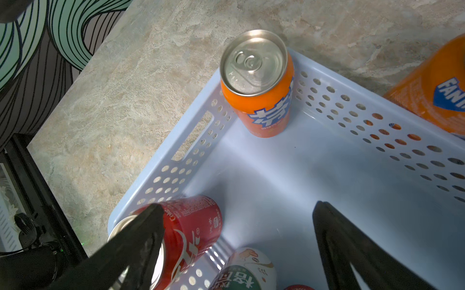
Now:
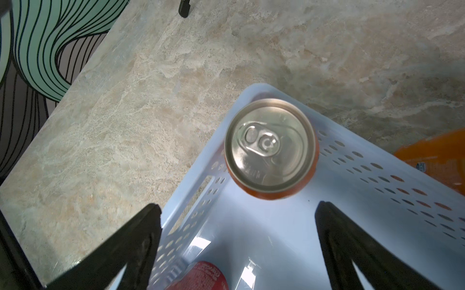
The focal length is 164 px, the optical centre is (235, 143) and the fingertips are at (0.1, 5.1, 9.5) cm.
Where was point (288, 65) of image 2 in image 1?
[285, 33]
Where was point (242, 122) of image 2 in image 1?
[234, 51]
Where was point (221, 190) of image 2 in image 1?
[220, 138]
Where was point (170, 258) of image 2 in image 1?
[174, 189]
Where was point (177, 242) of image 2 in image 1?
[180, 173]
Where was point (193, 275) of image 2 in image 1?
[193, 200]
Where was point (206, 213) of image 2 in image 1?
[206, 157]
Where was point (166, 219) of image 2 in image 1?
[167, 147]
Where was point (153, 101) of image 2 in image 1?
[165, 66]
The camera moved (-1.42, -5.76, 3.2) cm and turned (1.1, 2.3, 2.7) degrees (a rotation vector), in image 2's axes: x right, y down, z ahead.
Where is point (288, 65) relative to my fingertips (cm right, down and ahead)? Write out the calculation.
In image 1: (285, 33)
Lens distortion: small, but non-square pixels can throw off triangulation
Estimated depth ≈ 23.7 cm
Right of the camera ≈ 7.7 cm
Down from the camera ≈ -10.6 cm
From the fingertips = (right, down, depth) - fingertips = (7.7, -10.6, 23.7) - (0.1, 5.1, 9.5) = (7.6, -15.7, 14.2) cm
Between the fingers? no
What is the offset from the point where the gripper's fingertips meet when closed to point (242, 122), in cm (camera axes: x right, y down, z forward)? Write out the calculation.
In image 1: (234, 51)
Lens distortion: small, but non-square pixels can throw off triangulation
Estimated depth ≈ 11.0 cm
Right of the camera = (x - centre x) * depth / focal length = (242 - 235) * 11.0 / 164 = 0.5 cm
Down from the camera = (y - centre y) * depth / focal length = (122 - 143) * 11.0 / 164 = -1.4 cm
From the fingertips = (right, down, depth) - fingertips = (0.5, -1.4, 11.0) - (0.1, 5.1, 9.5) = (0.4, -6.5, 1.5) cm
Between the fingers? no
